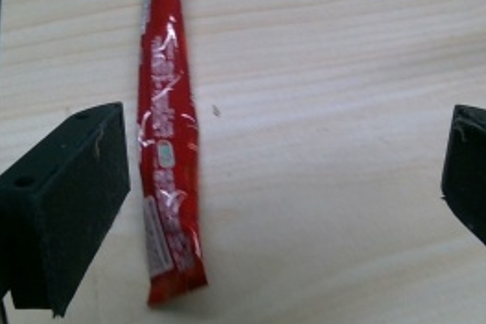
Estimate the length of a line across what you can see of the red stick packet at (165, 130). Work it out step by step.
Physical size ~ 2.3 cm
Opposite edges: (138, 132), (197, 129)
Apparent size = sqrt((197 - 138)**2 + (132 - 129)**2) = 59 px
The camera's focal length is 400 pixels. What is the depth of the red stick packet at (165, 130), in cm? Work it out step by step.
Depth = focal length * physical size / apparent size = 400 * 2.3 / 59 = 15.6 cm
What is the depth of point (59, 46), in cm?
18.5
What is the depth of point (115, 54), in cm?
18.4
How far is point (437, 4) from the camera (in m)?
0.207
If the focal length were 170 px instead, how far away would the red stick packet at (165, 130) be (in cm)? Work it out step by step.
Depth = focal length * physical size / apparent size = 170 * 2.3 / 59 = 6.6 cm
